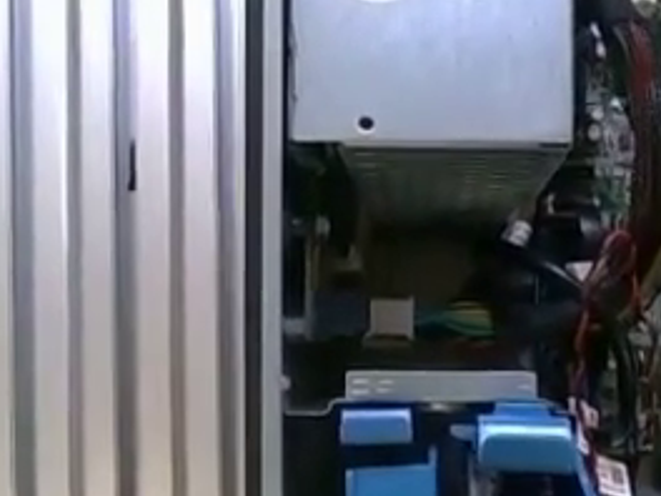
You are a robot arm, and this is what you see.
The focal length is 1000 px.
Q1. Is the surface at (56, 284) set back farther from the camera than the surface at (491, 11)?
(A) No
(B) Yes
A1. (B) Yes

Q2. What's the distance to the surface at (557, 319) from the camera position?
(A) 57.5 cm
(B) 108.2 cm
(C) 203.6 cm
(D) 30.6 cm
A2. (D) 30.6 cm

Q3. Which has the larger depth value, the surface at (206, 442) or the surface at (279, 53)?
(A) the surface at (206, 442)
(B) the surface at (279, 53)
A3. (A) the surface at (206, 442)

